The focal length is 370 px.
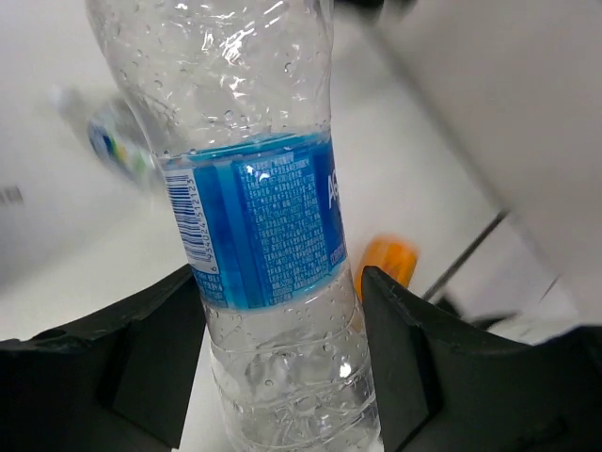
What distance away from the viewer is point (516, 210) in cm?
58.1

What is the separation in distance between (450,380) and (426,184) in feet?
1.79

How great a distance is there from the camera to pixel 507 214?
597 millimetres

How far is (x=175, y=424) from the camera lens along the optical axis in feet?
0.36

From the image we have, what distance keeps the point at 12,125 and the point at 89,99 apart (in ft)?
0.27

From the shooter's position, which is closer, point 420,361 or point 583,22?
point 420,361

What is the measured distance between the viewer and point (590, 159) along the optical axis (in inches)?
18.36

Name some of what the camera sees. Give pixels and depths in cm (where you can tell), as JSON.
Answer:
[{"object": "blue label", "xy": [259, 235]}, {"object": "orange bottle", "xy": [390, 262], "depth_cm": 44.5}]

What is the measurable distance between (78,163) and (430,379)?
1.447 ft

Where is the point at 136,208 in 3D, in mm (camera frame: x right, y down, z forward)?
(-185, -24, 414)

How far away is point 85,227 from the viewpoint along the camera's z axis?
39.0cm

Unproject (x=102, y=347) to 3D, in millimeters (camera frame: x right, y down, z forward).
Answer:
(-37, 22, 69)

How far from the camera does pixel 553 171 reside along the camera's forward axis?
50.8 centimetres

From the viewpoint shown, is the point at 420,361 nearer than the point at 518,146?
Yes

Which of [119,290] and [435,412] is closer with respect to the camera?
[435,412]

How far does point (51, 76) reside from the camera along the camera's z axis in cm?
41.7

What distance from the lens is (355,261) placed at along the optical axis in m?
0.49

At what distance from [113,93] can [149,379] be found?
442mm
